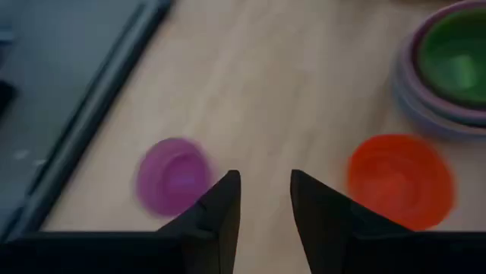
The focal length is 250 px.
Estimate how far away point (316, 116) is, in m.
0.39
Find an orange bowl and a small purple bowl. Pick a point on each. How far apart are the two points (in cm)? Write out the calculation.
Orange bowl: pixel (401, 179), depth ~ 33.0 cm
Small purple bowl: pixel (174, 175), depth ~ 40.4 cm
Difference across the image ~ 32.8 cm
Depth difference = 40.4 - 33.0 = 7.4 cm
Straight-line distance = sqrt(difference across the image**2 + depth difference**2) = sqrt(32.8**2 + 7.4**2) = 33.6 cm
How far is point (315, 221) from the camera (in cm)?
7.8
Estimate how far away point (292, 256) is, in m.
0.33
